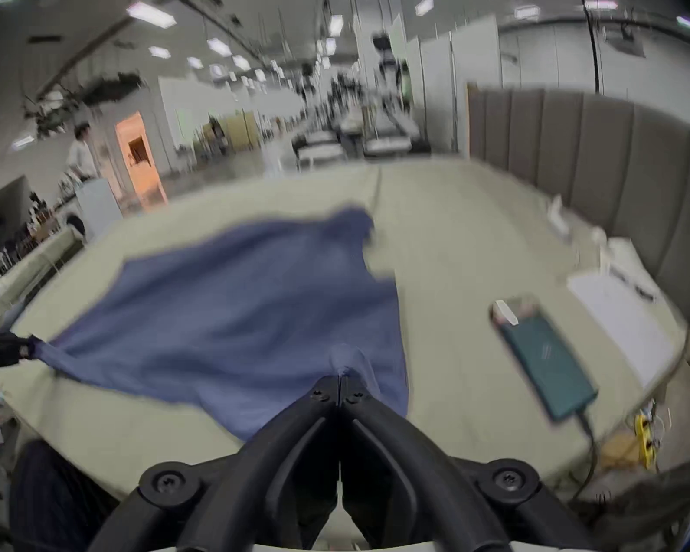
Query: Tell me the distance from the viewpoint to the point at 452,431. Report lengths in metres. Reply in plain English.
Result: The distance between the lens and the point at 452,431 is 0.169 metres.
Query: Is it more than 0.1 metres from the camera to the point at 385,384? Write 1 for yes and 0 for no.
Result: 1
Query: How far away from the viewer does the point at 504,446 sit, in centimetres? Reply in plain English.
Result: The point at 504,446 has a depth from the camera of 14.6 centimetres.
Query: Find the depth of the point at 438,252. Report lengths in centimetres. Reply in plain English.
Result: Seen from the camera, the point at 438,252 lies at a depth of 37.0 centimetres.
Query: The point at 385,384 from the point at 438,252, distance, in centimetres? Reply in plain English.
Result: The distance of the point at 385,384 from the point at 438,252 is about 23.6 centimetres.
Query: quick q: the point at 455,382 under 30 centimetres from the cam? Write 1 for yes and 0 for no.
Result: 1
